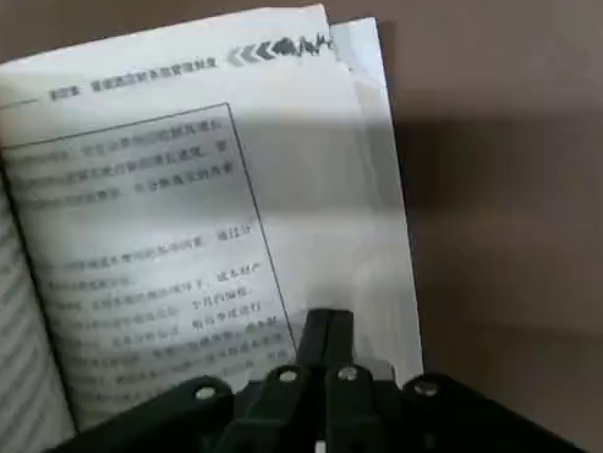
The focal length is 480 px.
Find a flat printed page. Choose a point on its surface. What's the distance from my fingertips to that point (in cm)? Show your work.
Where the fingertips would meet: at (334, 332), depth ≈ 15.6 cm
Flat printed page: at (188, 213), depth ≈ 15.0 cm
Ahead = object depth − fingertip depth = 15.0 − 15.6 = -0.6 cm
Right of the fingertips ≈ -4.6 cm
Down from the fingertips ≈ -4.0 cm
Distance = √(ahead² + right² + down²) = √((-0.6)² + (-4.6)² + (-4.0)²) = 6.1 cm
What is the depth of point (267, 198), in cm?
14.9
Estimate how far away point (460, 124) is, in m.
0.142
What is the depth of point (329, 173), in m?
0.148
